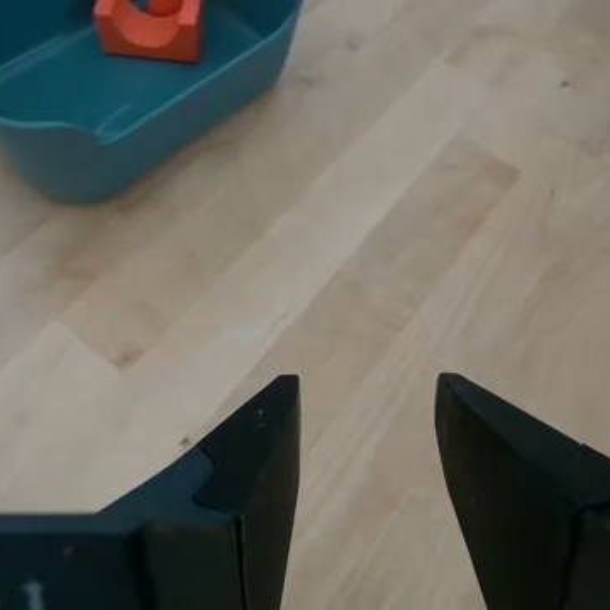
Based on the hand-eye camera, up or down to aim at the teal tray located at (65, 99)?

up

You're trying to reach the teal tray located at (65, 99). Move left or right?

left

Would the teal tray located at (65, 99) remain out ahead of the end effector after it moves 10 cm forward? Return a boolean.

true

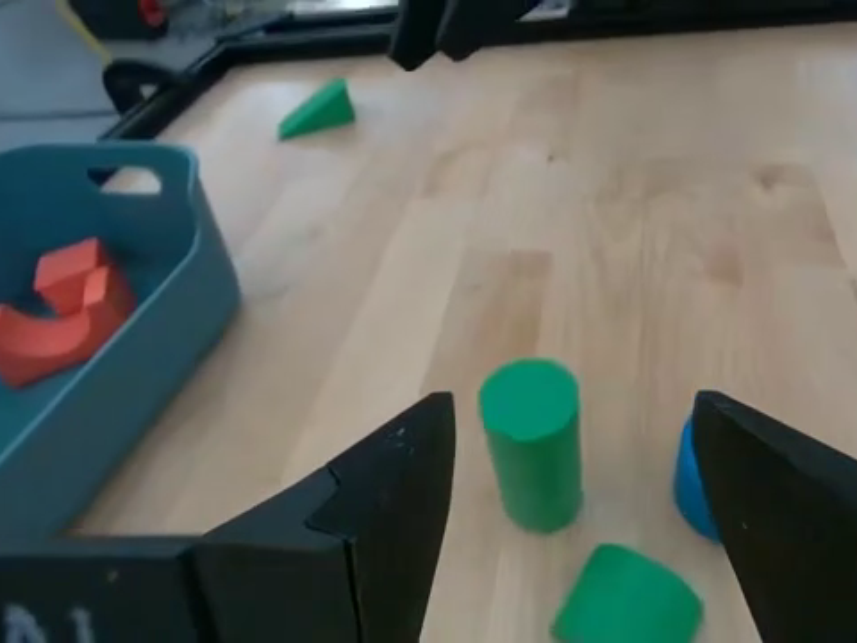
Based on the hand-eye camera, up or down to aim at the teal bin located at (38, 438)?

down

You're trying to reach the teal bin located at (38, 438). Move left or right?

left

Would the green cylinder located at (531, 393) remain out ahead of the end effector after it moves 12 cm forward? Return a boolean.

false

